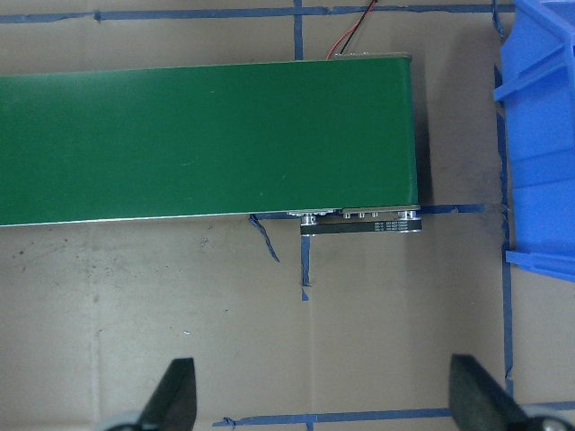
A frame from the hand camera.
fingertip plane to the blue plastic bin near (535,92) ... 11.1 in.
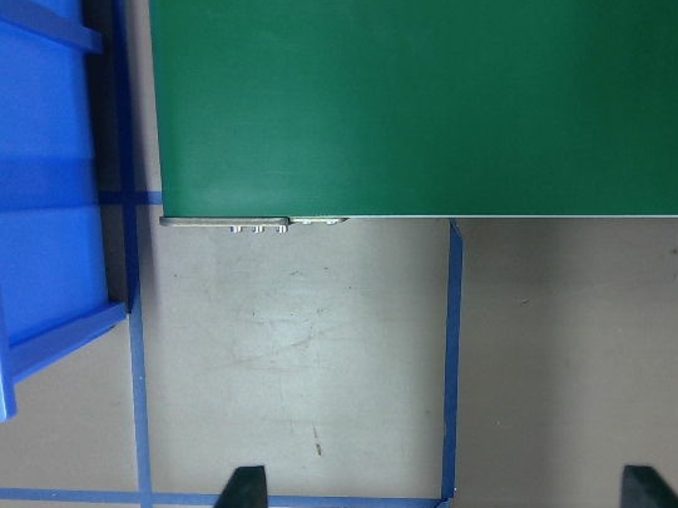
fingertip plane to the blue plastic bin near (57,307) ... 8.1 in.
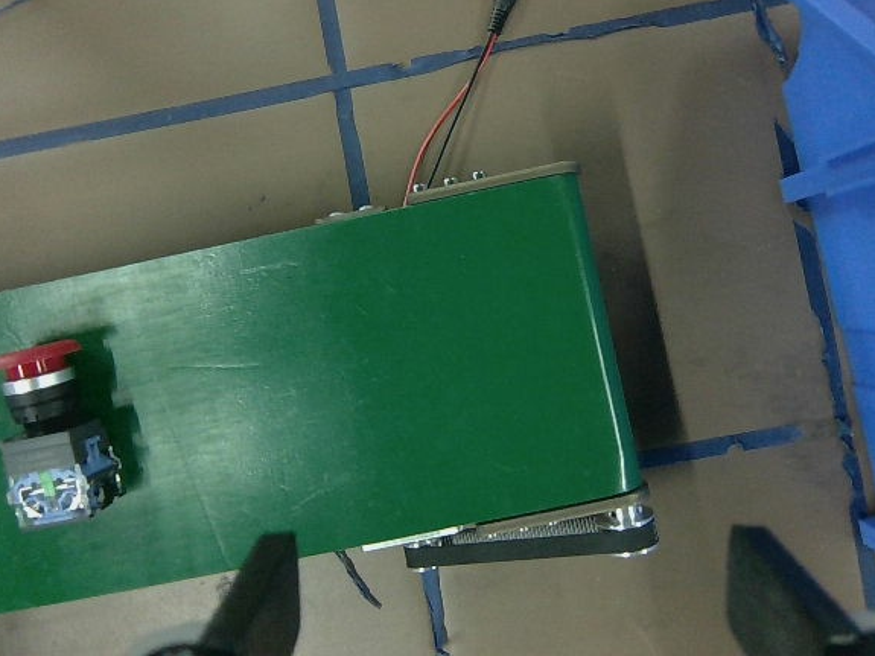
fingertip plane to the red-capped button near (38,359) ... 6.2 in.
